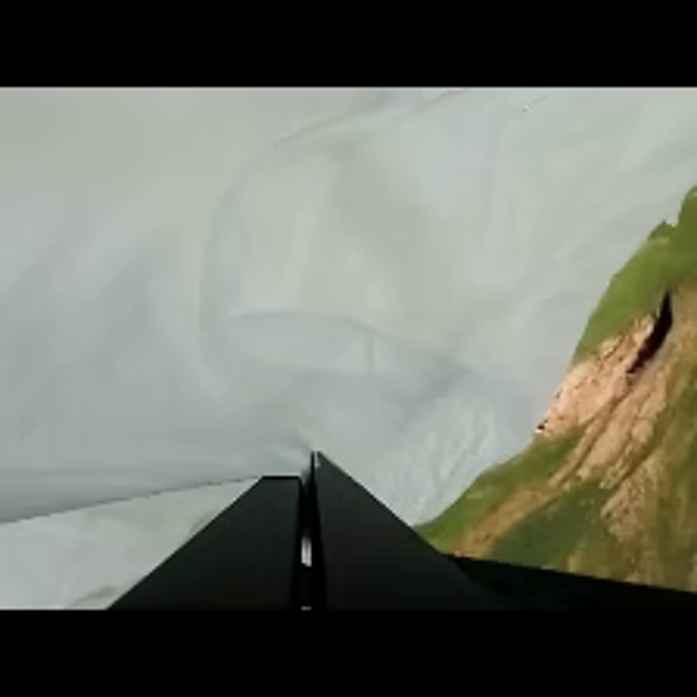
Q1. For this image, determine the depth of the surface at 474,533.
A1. 37cm.

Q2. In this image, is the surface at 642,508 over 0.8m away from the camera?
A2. No.

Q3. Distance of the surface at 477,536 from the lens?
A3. 37cm.

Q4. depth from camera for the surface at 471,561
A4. 37cm.

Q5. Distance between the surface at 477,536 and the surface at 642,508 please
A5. 9cm.

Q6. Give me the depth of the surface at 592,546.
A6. 37cm.

